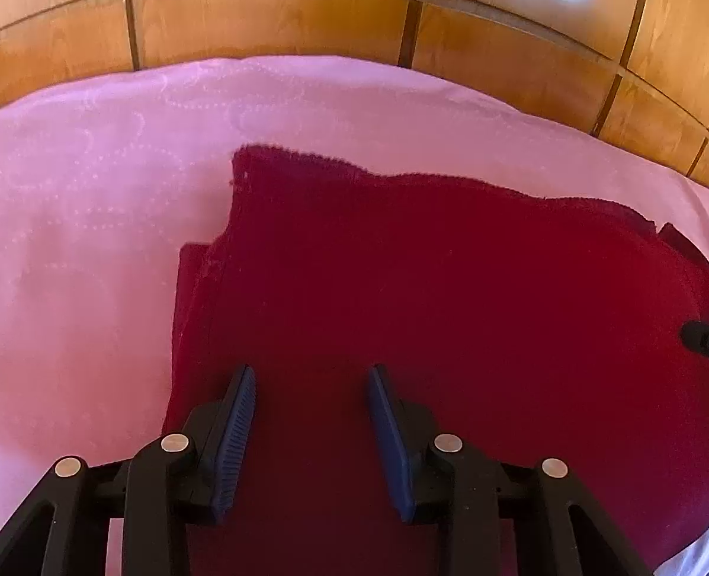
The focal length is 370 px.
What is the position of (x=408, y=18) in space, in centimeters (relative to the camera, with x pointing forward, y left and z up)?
(39.5, -8.5, 36.5)

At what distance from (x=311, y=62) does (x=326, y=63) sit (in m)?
0.02

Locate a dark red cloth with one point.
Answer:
(431,305)

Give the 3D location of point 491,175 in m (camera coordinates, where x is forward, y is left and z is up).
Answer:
(0.287, -0.119, 0.095)

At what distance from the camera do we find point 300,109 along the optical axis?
31.0cm

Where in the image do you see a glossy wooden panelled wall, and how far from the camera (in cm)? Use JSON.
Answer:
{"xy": [283, 9], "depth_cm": 37.3}

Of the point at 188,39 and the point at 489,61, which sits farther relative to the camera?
the point at 489,61

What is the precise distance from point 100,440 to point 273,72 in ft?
1.35

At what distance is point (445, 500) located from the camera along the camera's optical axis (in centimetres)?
6.5

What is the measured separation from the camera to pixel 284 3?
367 millimetres

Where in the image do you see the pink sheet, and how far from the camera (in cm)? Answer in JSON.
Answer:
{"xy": [16, 246], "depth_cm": 16.2}

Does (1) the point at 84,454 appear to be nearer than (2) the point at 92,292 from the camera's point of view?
Yes

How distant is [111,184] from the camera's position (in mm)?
212

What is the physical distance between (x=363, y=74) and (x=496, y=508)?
455 mm

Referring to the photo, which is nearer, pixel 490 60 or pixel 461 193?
pixel 461 193

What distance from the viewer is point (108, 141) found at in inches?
9.63

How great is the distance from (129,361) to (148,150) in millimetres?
187

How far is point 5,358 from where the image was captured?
11.8cm

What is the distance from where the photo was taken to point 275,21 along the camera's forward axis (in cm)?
38.6

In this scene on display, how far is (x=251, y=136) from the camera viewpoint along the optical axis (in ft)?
0.88
